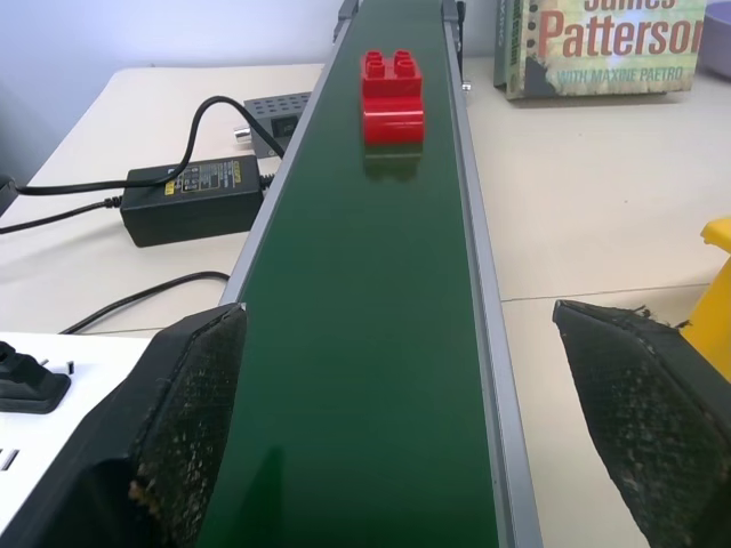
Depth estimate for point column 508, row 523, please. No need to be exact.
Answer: approx. 100 mm
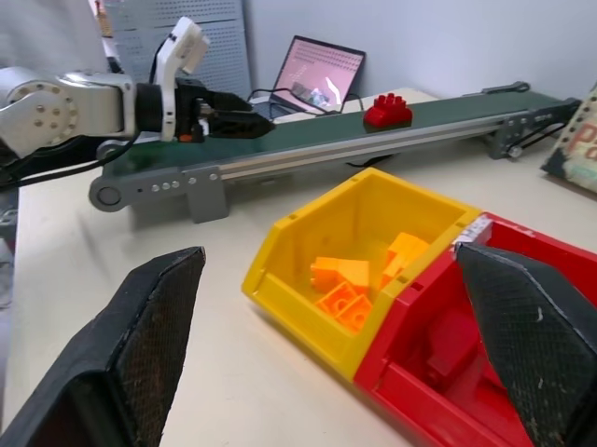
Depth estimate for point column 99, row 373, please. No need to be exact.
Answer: approx. 56 mm
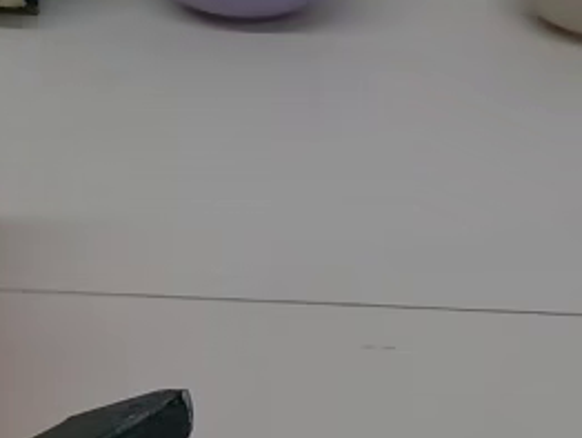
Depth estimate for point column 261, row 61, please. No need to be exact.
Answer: approx. 515 mm
